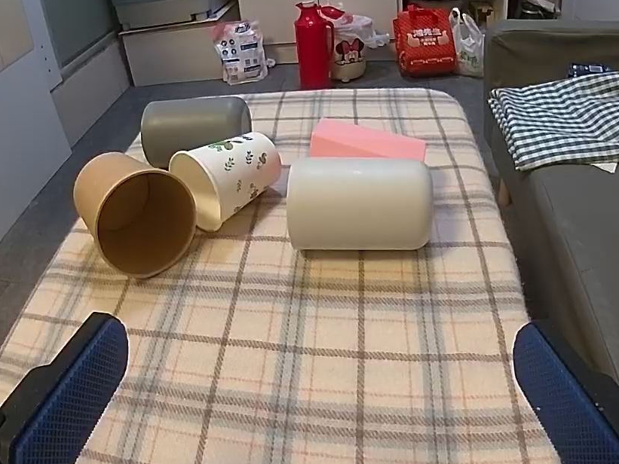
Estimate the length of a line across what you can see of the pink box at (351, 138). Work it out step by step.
Physical span ≈ 9.6 cm
Opposite edges: (311, 137), (423, 141)
Apparent span = sqrt((423 - 311)^2 + (141 - 137)^2) = 112 px
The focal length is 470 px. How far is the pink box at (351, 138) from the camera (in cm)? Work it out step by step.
Distance from the camera = focal length * physical span / apparent span = 470 * 9.6 / 112 = 40.3 cm
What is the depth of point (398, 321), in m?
0.306
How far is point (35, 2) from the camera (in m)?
1.355
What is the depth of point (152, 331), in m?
0.311
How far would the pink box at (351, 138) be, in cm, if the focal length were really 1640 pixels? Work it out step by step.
Distance from the camera = focal length * physical span / apparent span = 1640 * 9.6 / 112 = 140.6 cm
